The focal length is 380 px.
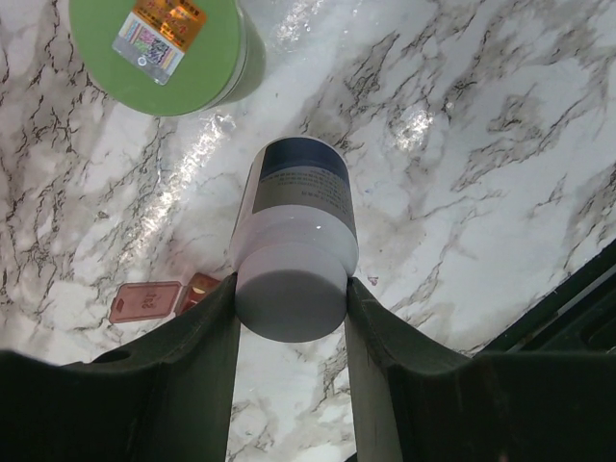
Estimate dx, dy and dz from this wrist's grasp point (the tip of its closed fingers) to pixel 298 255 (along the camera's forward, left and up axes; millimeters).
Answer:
(-27, -3, 12)

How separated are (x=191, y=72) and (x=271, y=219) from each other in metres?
0.05

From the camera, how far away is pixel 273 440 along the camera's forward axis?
31.8 cm

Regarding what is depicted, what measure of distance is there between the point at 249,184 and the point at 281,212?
0.124 feet

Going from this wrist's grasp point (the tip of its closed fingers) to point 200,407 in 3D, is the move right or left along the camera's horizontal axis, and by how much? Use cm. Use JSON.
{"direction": "left", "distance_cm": 2.0}

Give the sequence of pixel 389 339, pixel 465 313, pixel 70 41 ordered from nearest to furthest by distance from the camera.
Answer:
pixel 389 339 < pixel 70 41 < pixel 465 313

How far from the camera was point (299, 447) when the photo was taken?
32.2 centimetres

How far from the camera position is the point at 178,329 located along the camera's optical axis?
9.0 cm

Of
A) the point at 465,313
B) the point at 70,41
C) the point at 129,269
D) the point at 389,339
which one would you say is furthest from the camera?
the point at 465,313

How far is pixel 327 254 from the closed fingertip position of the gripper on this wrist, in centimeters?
2.9

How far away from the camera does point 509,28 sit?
20.9cm

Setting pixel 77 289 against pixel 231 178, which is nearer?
pixel 231 178

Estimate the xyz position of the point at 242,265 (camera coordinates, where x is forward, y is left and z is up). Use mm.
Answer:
(130, 24, -10)

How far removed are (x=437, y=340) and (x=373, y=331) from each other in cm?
22.0

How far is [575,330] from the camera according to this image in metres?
0.29

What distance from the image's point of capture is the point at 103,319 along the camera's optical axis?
267mm

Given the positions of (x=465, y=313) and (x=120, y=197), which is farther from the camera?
(x=465, y=313)

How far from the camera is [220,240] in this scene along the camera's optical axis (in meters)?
0.25

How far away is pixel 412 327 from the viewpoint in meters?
0.09

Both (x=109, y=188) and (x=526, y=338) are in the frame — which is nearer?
(x=109, y=188)

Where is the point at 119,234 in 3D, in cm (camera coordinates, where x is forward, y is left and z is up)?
(24.4, 12.4, 0.1)

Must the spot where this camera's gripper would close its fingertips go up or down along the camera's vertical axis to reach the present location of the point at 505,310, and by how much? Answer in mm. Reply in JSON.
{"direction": "down", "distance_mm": 37}

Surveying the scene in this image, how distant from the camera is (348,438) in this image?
320mm

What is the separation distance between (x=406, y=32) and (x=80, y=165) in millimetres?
207

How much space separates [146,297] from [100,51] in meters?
0.15

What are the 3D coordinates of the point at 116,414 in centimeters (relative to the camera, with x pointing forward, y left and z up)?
(5.4, 2.8, -2.6)

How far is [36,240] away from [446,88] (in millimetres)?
275
